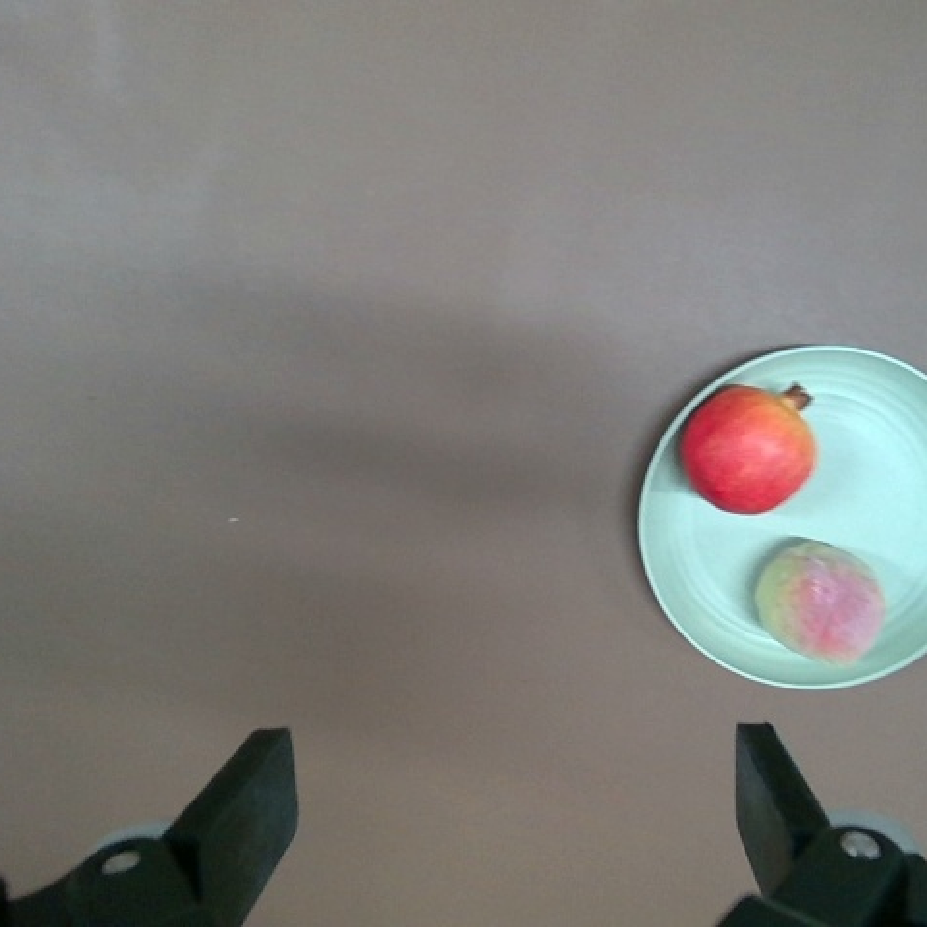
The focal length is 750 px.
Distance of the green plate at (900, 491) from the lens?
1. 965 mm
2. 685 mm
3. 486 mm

3

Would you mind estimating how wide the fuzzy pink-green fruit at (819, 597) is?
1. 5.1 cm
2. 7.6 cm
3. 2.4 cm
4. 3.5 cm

2

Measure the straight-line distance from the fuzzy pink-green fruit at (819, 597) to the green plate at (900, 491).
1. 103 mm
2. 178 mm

1

